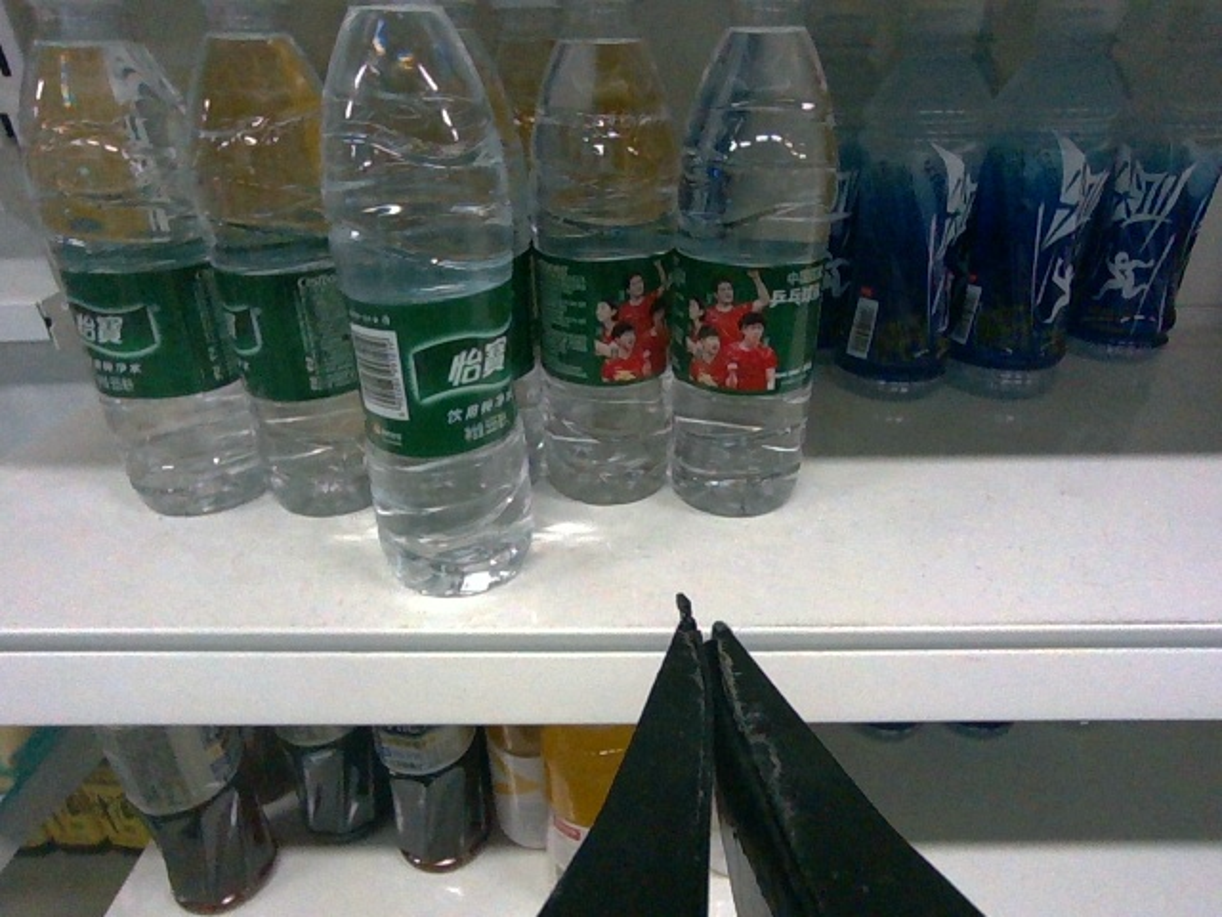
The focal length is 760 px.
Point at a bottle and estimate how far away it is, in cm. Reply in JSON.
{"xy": [104, 123], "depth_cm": 28.0}
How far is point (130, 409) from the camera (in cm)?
32.6
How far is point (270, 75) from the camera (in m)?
0.278
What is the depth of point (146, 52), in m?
0.285
